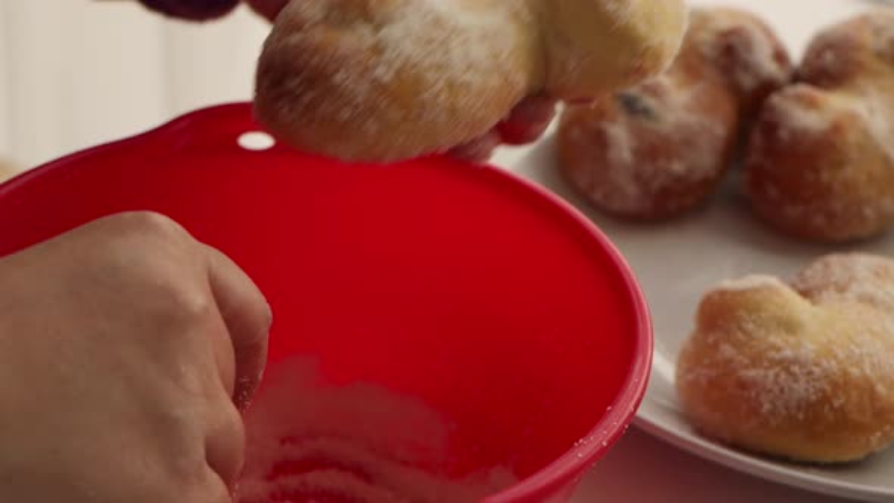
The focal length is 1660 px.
1. Checking: how far is the golden brown bun located at <673, 121> from pixel <125, 421>?
33.1 cm
2. Please give distance of pixel <278, 158> from pixel <762, 85>.
24.0 cm
3. Estimate depth: the golden brown bun located at <673, 121>.
63.5 cm
4. Along the viewing direction, how far away is pixel <278, 158>?
51.3 cm
5. pixel <125, 421> further than 20 cm from cam
yes
6. I'd like the distance from the camera to pixel <762, 85>.
66.8 cm
